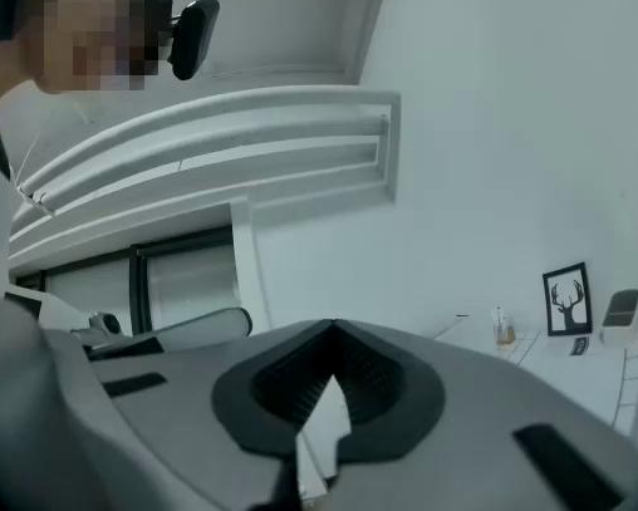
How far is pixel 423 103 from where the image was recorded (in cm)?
62.7

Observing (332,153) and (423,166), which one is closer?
(423,166)

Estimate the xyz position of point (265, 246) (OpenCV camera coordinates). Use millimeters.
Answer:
(-262, -40, 925)

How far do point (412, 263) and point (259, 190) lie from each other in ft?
3.135

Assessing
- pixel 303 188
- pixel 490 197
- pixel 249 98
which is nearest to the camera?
pixel 490 197

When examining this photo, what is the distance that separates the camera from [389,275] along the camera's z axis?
3.329ft

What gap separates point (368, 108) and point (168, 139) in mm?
1202

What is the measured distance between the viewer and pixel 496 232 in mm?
530

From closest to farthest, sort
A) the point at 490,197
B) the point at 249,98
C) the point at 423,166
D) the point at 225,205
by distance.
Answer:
the point at 490,197
the point at 249,98
the point at 423,166
the point at 225,205

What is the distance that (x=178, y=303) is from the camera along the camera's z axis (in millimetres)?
950

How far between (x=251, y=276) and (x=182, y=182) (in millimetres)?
618

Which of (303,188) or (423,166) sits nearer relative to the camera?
(423,166)

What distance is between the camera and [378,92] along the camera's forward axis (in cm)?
70.1

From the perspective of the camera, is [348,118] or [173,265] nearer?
[348,118]

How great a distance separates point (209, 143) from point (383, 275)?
43.18 inches

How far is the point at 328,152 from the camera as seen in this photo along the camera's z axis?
41.92 inches

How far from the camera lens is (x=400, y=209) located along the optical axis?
1.041 m

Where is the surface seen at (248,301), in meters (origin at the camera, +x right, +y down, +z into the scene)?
(-0.308, 0.207, 0.819)

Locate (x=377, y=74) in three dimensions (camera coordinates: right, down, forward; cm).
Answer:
(34.2, -108.8, 81.1)

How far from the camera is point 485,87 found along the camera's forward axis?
1.155ft

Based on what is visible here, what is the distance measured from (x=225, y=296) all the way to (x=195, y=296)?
0.176 meters

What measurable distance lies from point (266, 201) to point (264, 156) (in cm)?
25.1

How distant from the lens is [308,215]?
1010 millimetres
